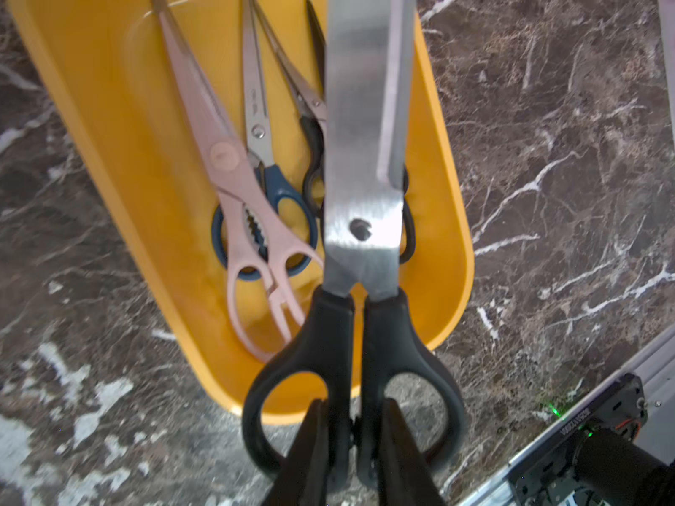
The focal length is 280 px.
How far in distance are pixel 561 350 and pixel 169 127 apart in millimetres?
399

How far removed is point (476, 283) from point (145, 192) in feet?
0.830

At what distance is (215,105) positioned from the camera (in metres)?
0.172

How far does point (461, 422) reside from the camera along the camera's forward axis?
0.257 ft

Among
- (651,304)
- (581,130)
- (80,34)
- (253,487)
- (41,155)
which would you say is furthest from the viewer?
(651,304)

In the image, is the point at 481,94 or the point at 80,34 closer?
the point at 80,34

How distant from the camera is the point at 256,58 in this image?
0.593 feet

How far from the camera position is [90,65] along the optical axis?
13.7cm

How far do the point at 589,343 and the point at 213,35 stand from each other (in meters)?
0.438

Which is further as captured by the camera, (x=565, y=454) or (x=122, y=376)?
(x=565, y=454)

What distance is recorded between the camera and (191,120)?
0.169 m

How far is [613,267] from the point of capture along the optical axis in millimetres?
294

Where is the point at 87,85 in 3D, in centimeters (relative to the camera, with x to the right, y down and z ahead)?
(-10.9, -6.8, 13.0)

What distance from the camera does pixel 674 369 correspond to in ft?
1.118

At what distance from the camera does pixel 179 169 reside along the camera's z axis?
181mm

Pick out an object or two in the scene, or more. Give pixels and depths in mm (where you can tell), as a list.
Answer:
- black-handled scissors [365, 131]
- yellow storage box [449, 262]: 182 mm

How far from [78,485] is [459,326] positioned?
0.298m

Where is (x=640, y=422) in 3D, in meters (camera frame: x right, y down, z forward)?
(0.371, 0.194, 0.323)
